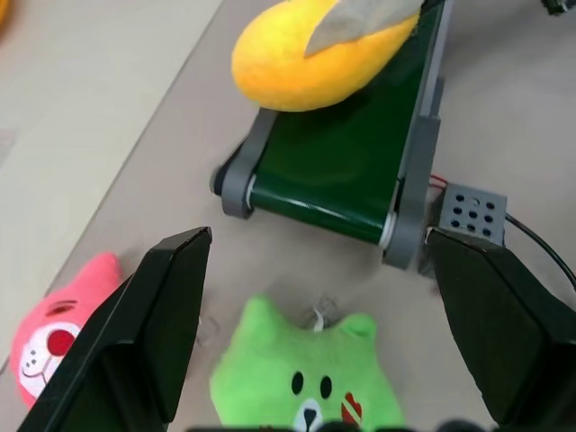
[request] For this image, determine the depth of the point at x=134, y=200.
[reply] 286 millimeters
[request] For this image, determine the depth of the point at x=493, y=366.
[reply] 73 millimeters
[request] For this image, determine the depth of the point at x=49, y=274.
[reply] 266 millimeters
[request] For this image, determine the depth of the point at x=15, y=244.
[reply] 276 millimeters
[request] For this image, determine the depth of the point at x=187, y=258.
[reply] 84 millimeters
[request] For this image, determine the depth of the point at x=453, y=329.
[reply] 91 millimeters
